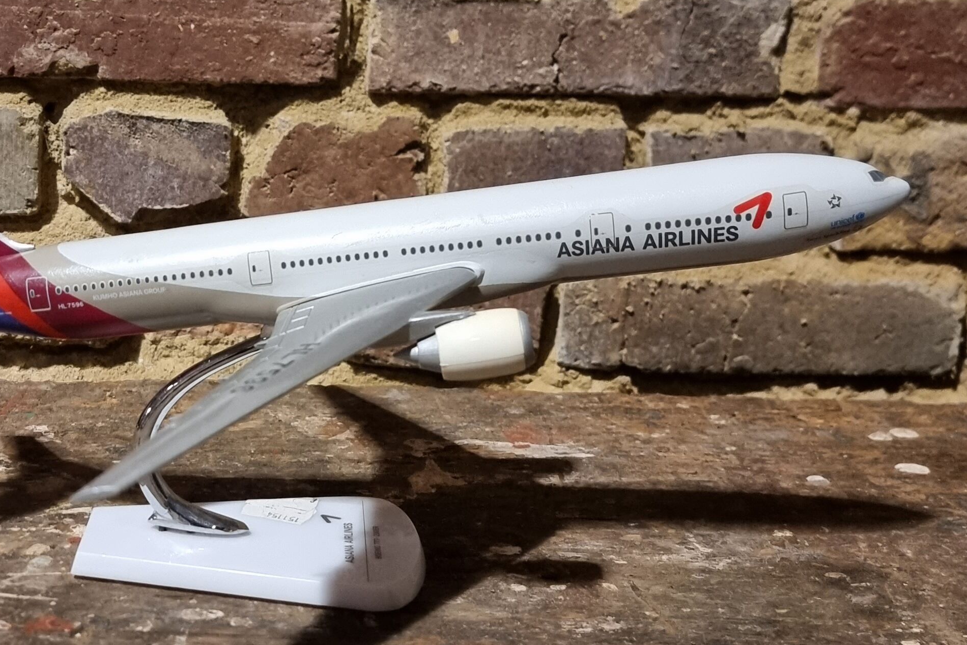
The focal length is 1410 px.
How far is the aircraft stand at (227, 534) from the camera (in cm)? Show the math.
Edges: (70, 568), (425, 565)
Actual size ≈ 11.2 cm
Size in pixels = √((425 - 70)² + (568 - 565)²) = 355 px
Distance from the camera = focal length · actual size / size in pixels = 1410 · 11.2 / 355 = 44.5 cm
